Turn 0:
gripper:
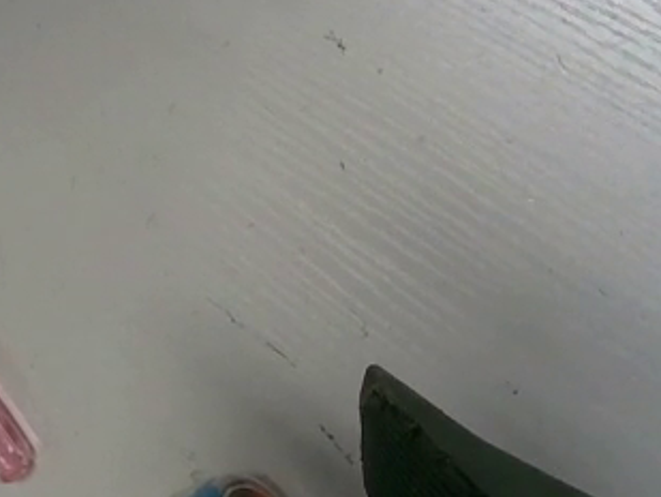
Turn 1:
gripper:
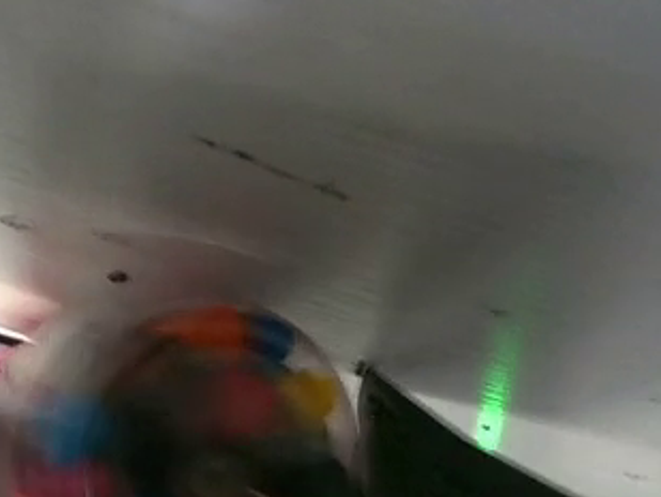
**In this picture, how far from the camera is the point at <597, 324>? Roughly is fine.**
Around 0.10 m.

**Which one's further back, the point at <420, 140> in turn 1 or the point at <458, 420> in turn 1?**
The point at <458, 420> in turn 1.

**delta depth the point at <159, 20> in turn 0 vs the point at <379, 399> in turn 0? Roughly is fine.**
Around 0.14 m.

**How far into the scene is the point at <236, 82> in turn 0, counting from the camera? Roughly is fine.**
Around 0.27 m.

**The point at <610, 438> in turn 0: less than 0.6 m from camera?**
Yes.

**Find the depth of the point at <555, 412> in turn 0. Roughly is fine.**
Around 0.25 m.

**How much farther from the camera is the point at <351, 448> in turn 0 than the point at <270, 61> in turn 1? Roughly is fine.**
0.21 m.

